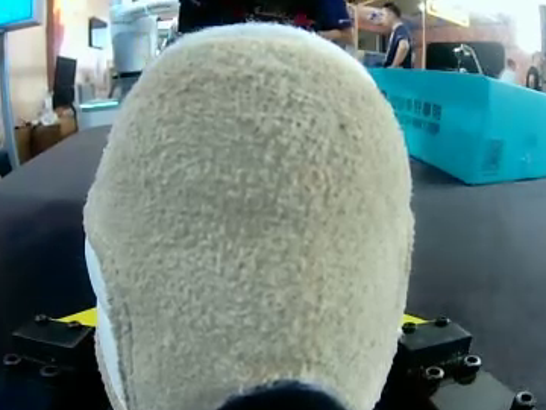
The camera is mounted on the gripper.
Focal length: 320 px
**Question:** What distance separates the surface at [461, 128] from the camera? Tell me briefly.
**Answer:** It's about 36.2 centimetres away.

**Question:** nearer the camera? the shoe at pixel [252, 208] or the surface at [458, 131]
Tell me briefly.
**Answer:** The shoe at pixel [252, 208] is nearer the lens.

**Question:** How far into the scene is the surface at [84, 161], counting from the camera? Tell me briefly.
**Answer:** I'd estimate 42.8 centimetres.

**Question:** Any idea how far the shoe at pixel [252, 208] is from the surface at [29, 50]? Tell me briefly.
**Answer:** Around 454.2 centimetres.

